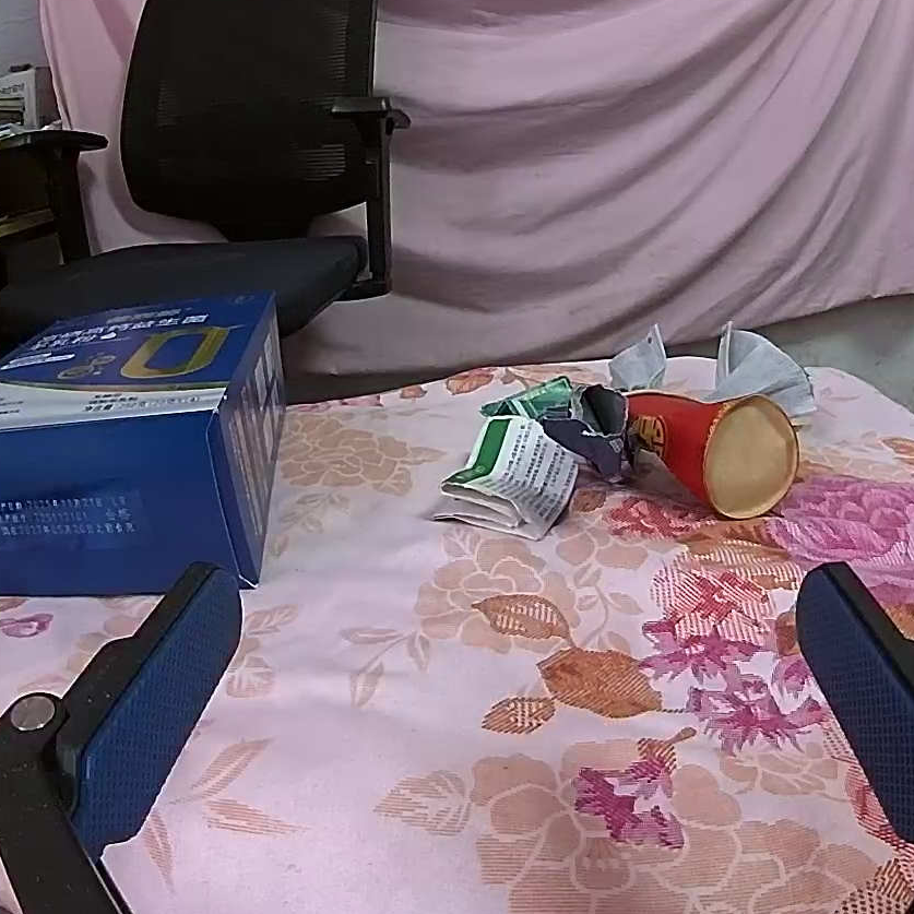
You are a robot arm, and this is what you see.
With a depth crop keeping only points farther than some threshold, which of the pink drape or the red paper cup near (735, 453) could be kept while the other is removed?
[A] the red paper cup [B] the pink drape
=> [B]
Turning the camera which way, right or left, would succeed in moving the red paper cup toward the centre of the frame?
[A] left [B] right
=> [B]
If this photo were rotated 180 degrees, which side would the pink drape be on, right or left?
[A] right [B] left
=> [B]
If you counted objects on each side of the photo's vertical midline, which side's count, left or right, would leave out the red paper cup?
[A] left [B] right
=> [A]
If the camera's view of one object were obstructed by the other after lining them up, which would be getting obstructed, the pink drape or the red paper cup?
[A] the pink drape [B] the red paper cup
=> [A]
